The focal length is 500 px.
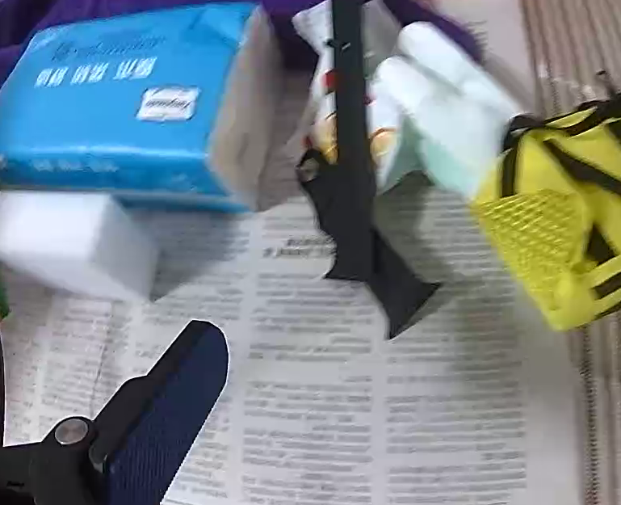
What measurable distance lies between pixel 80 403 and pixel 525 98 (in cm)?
26.5

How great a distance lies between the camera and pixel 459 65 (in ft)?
0.60

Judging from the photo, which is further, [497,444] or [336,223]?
[336,223]

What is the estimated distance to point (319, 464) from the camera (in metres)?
0.18

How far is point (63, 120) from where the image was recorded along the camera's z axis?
0.21 meters

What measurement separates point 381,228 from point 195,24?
0.414 feet

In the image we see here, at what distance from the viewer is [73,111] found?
0.678 feet

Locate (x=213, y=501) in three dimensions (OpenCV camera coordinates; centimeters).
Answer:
(-4.6, 10.3, 18.8)

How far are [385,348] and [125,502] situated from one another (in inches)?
5.39

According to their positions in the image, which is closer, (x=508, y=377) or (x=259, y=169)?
(x=508, y=377)

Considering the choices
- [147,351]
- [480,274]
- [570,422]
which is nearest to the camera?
[570,422]

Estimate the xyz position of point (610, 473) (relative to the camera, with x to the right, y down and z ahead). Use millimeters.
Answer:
(110, 93, 157)

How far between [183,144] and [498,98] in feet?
0.41

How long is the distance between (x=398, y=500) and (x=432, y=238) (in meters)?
0.11

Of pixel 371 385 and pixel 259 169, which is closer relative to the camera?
pixel 371 385

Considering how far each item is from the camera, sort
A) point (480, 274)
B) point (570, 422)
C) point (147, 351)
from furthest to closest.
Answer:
point (147, 351)
point (480, 274)
point (570, 422)

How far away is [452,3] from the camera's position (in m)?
0.25

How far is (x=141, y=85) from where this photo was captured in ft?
0.65

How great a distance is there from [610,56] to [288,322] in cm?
21.7

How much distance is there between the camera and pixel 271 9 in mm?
274

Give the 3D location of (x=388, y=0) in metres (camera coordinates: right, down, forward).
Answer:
(0.034, -0.121, 0.216)

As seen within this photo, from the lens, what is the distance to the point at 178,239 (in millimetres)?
237

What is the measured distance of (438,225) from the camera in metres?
0.21
